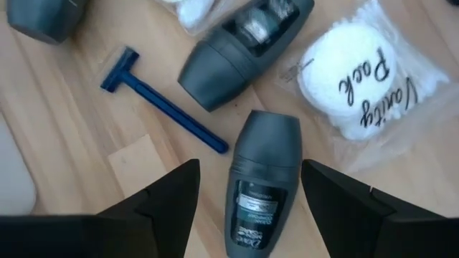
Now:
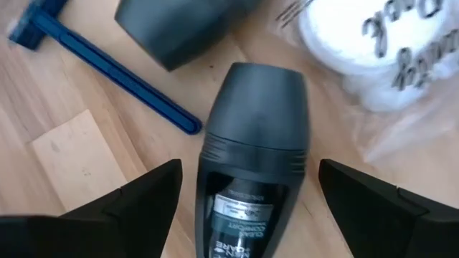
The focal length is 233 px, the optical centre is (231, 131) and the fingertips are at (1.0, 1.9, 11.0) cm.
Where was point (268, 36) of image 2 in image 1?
[275, 87]
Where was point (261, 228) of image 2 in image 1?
[269, 218]
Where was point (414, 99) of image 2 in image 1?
[377, 133]
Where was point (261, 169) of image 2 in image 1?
[270, 178]
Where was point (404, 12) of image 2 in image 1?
[364, 77]
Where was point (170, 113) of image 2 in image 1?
[206, 138]
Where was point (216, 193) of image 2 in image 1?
[240, 193]
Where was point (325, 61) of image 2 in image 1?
[315, 106]
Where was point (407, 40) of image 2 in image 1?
[367, 95]
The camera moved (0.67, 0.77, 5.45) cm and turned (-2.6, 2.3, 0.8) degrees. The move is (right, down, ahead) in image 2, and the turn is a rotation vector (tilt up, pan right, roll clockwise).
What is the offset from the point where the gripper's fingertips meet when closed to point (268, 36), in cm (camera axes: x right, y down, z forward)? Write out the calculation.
In image 1: (275, 87)
Lens distortion: small
With the camera's turn undone = (275, 87) rotated by (2.6, -2.3, -0.8) degrees = (265, 76)
Shift in y = 76 - 36 = 40 px
Pixels from centre = 76 - 131 = -55 px
Depth = (focal length × move down - pixels from centre × move ahead) / shift = (233 × 0.77 - (-55) × 5.45) / 40 = (179.41 - (-299.75)) / 40 = 479.16 / 40 = 12.0 cm
Right of the camera = (x - centre x) × depth / focal length = (268 - 231) × 12.0 / 233 = 1.9 cm
Down from the camera = (y - centre y) × depth / focal length = (36 - 131) × 12.0 / 233 = -4.9 cm
From the fingertips = (right, down, depth) - fingertips = (1.9, -4.9, 12.0) - (1.0, 1.9, 11.0) = (0.9, -6.8, 1.0) cm
Is that point where the fingertips would close? no
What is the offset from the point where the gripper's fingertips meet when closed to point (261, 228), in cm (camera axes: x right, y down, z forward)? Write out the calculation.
In image 1: (269, 218)
Lens distortion: small
With the camera's turn undone = (269, 218) rotated by (2.6, -2.3, -0.8) degrees = (260, 205)
Shift in y = 205 - 228 = -23 px
Pixels from centre = 205 - 131 = 74 px
Depth = (focal length × move down - pixels from centre × move ahead) / shift = (233 × 0.77 - 74 × 5.45) / (-23) = (179.41 - 403.3) / (-23) = -223.89 / (-23) = 9.7 cm
Right of the camera = (x - centre x) × depth / focal length = (261 - 231) × 9.7 / 233 = 1.2 cm
Down from the camera = (y - centre y) × depth / focal length = (228 - 131) × 9.7 / 233 = 4.0 cm
From the fingertips = (right, down, depth) - fingertips = (1.2, 4.0, 9.7) - (1.0, 1.9, 11.0) = (0.2, 2.1, -1.3) cm
Is that point where the fingertips would close? maybe
